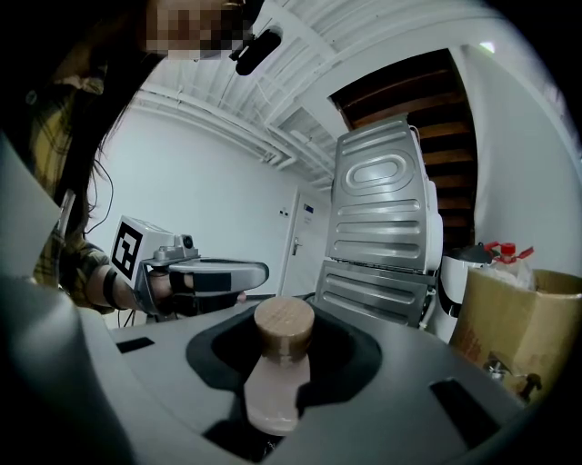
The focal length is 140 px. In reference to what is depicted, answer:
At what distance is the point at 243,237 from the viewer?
1875 mm

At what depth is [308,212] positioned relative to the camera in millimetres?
2633

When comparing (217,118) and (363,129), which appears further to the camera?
(217,118)

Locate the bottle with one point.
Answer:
(278,369)

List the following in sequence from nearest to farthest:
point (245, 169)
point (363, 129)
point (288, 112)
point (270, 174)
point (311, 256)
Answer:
point (363, 129), point (288, 112), point (245, 169), point (270, 174), point (311, 256)

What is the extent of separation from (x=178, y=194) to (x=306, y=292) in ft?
8.79

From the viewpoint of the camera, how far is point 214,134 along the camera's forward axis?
5.037ft

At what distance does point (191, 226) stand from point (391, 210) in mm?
1887

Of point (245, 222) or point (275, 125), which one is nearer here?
point (275, 125)

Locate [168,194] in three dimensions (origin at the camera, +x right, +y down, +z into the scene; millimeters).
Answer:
(-1413, -463, 1270)

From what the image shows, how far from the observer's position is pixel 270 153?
75.06 inches

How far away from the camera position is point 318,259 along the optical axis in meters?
2.81

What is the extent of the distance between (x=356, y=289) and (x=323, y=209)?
8.253 feet

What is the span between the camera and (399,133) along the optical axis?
482 mm

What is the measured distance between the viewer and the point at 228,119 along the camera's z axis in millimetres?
1251

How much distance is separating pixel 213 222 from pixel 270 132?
4.697ft

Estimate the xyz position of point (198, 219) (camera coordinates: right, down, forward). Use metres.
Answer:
(-1.119, -0.184, 1.514)

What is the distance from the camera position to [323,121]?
1258 mm
